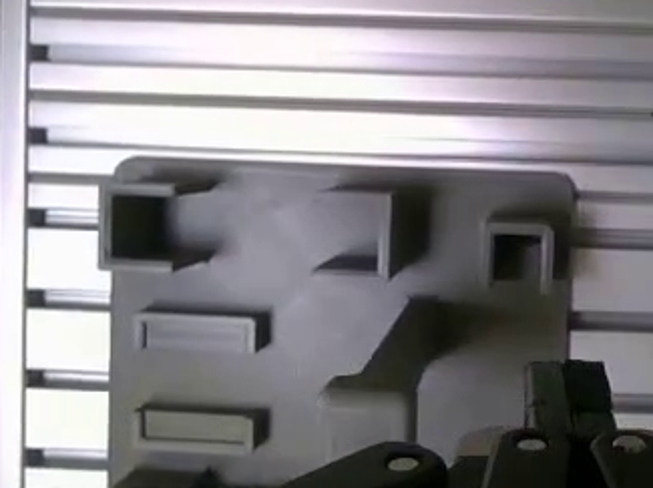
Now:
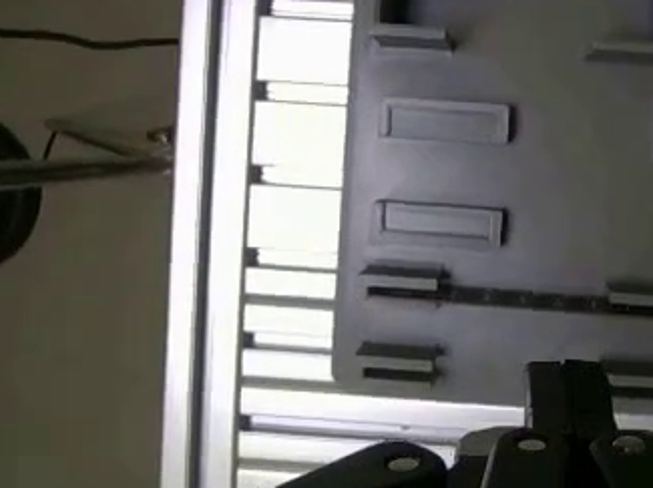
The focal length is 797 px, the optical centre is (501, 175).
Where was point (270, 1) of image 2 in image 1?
[41, 211]
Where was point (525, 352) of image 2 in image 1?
out of view
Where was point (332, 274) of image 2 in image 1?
[105, 472]
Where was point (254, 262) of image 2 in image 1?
[34, 461]
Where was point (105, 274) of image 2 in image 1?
hidden
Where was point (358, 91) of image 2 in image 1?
[118, 302]
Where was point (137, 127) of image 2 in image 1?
hidden
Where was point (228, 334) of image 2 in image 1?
out of view
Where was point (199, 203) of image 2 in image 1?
out of view
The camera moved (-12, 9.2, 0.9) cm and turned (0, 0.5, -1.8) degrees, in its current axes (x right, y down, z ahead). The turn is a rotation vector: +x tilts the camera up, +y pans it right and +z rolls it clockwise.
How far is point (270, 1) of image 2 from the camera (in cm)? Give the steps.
Match in image 1: (41, 211)
Lens distortion: small
Corrected for the turn = (41, 211) rotated by (0, -0.5, 1.8) degrees = (31, 197)
Shift in x = 31 - 270 = -239 px
Pixels from centre = 31 - 501 = -470 px
Depth = (focal length · move right - pixels from centre · move ahead) / shift = (797 · (-12) - (-470) · 0.9) / (-239) = (-9564 - (-423)) / (-239) = -9141 / (-239) = 38.2 cm
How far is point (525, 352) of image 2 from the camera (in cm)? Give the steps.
Match in image 1: out of view, so can't triangulate
Estimated depth ≈ 36.4 cm
